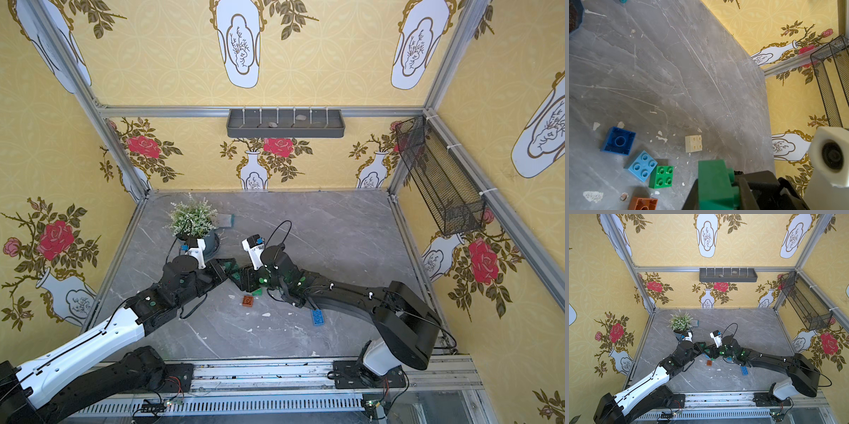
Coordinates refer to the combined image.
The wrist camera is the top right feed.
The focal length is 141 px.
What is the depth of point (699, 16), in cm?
44.6
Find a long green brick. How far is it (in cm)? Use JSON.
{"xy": [715, 203], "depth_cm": 7.2}
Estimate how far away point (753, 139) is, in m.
0.555
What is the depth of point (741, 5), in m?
0.526
